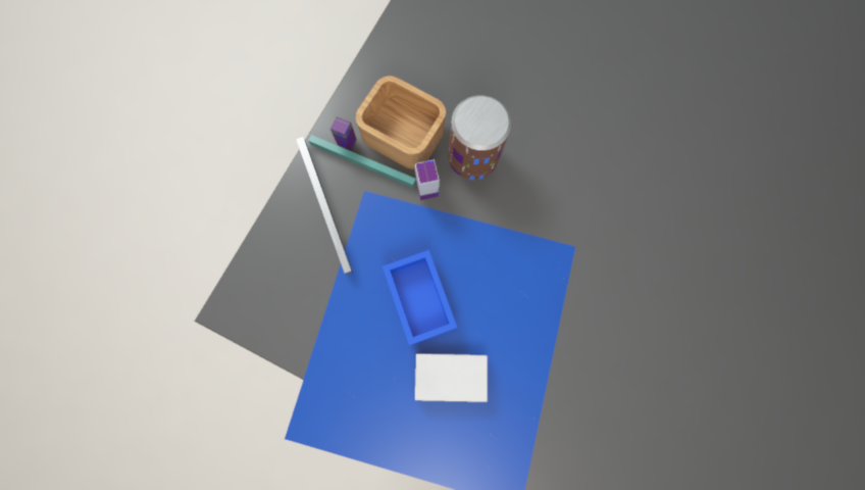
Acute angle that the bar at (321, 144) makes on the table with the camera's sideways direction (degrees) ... 24°
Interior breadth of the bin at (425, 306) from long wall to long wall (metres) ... 0.049 m
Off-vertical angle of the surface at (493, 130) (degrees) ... 90°
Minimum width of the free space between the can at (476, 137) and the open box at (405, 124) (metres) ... 0.018 m
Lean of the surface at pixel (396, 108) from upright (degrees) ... 90°
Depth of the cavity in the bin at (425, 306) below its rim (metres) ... 0.027 m
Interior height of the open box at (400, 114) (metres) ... 0.045 m
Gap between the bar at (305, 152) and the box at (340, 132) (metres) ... 0.042 m
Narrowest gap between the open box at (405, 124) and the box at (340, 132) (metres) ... 0.007 m
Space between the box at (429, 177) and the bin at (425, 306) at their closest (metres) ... 0.080 m
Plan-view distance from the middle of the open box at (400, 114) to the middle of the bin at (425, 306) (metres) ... 0.249 m
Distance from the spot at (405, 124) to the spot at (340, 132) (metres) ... 0.104 m
